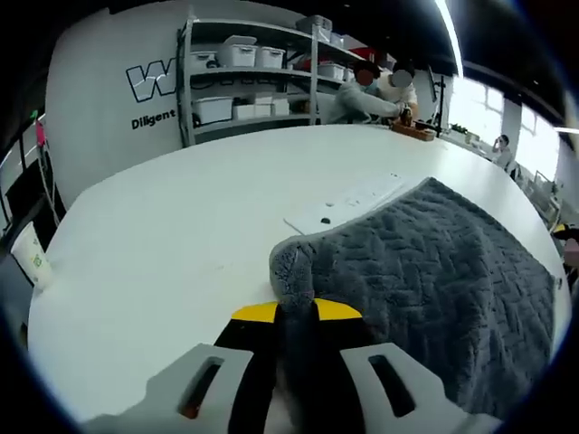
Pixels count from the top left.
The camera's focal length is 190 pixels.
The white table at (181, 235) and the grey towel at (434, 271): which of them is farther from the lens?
the white table

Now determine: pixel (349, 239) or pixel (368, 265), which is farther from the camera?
pixel (349, 239)

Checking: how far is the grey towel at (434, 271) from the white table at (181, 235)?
~9.8 inches

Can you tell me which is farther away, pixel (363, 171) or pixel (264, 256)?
pixel (363, 171)

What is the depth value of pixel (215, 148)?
~20.3 inches

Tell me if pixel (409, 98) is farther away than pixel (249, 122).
nope

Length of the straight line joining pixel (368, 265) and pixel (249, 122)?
~81.9 inches

